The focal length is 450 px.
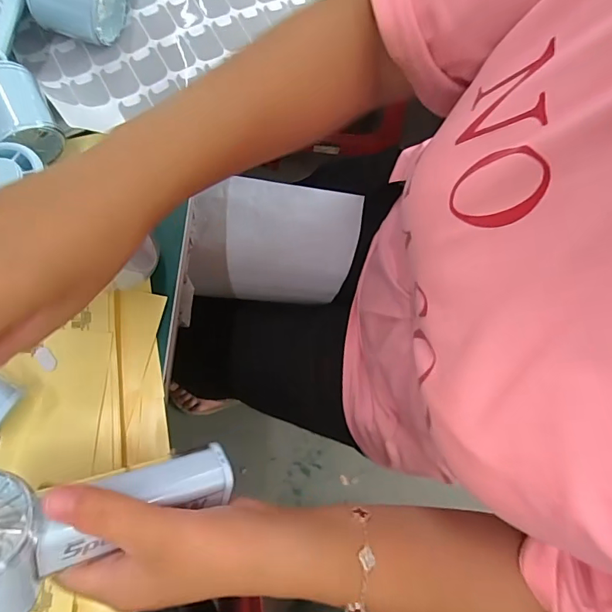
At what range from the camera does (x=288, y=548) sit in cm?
23.2

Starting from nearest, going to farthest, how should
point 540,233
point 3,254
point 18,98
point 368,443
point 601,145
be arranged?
point 3,254
point 601,145
point 540,233
point 18,98
point 368,443

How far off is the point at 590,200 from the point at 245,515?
0.216m

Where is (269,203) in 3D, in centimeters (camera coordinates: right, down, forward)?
(-4.1, -11.0, 46.8)

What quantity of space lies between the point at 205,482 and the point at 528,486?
15.9 cm

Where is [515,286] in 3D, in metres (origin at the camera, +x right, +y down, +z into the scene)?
(0.096, -0.010, 0.224)

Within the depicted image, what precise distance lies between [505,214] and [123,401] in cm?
25.5

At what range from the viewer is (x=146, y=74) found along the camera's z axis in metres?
0.350

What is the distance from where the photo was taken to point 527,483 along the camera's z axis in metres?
0.223

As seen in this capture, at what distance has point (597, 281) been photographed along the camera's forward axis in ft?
0.662

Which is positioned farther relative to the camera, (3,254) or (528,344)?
(528,344)

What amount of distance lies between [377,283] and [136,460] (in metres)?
0.270

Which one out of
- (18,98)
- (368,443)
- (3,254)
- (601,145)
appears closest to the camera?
(3,254)

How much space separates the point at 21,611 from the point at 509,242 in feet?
0.937

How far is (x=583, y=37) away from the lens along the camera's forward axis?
19.7 centimetres

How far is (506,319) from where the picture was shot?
0.227 metres

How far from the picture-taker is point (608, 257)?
19.8 cm

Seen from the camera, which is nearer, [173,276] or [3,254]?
[3,254]

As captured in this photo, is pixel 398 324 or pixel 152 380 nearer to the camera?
pixel 152 380

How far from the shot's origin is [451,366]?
253 mm

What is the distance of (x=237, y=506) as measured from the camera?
0.244 meters

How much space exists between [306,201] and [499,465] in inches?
12.84

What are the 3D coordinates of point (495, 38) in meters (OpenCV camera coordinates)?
(0.098, -0.142, 0.245)
